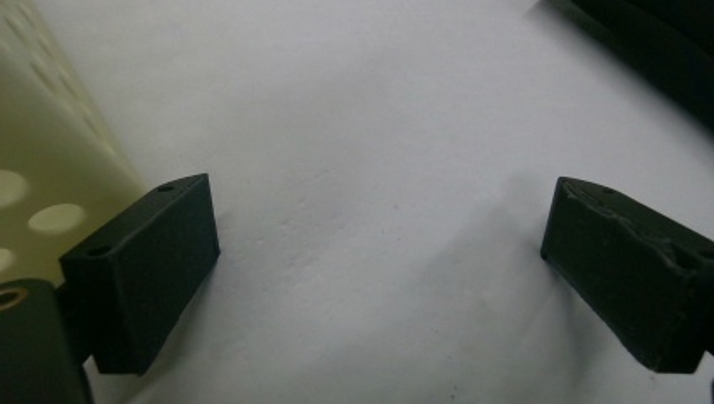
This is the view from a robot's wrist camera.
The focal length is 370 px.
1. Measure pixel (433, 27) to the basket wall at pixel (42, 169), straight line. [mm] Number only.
125
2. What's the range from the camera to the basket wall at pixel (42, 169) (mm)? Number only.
66
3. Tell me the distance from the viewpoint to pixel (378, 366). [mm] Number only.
87
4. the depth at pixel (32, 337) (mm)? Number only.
50
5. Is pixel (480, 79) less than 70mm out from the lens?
No.
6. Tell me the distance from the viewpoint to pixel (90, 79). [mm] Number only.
122
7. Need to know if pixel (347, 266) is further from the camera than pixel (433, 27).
No.
